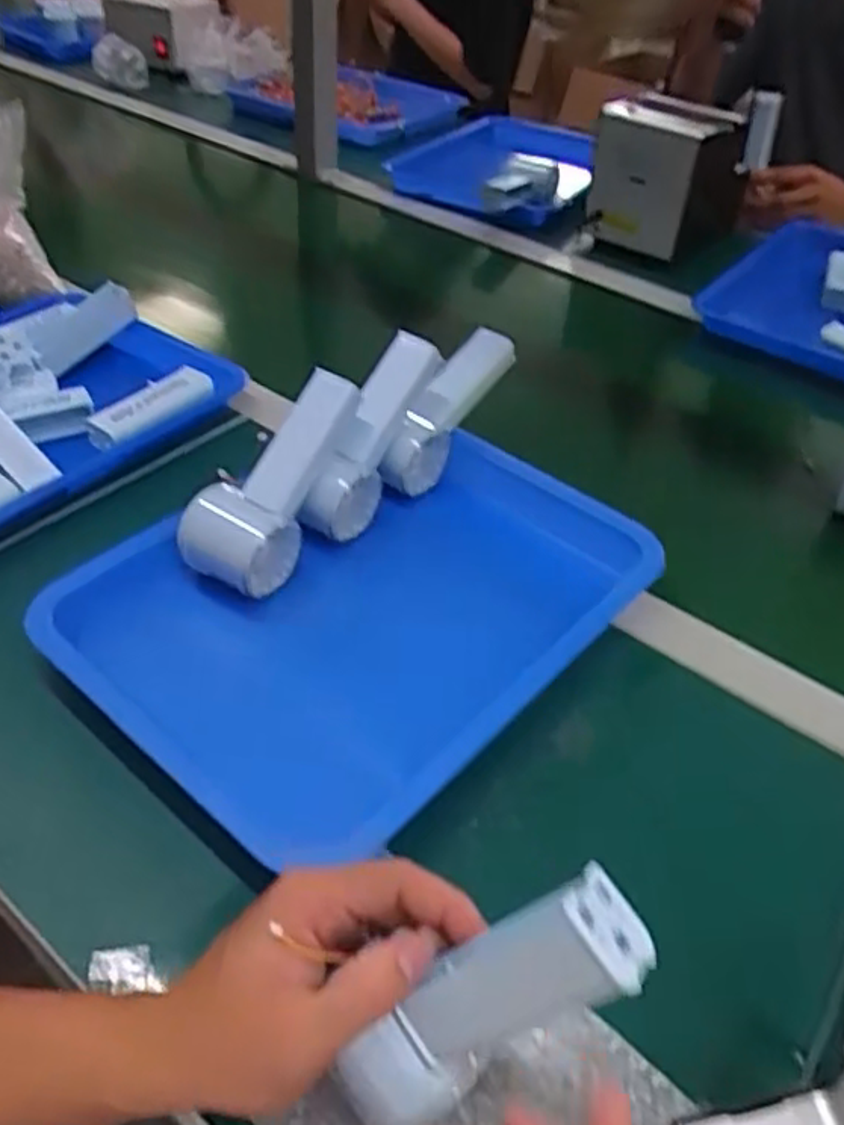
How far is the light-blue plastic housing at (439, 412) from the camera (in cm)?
65.5
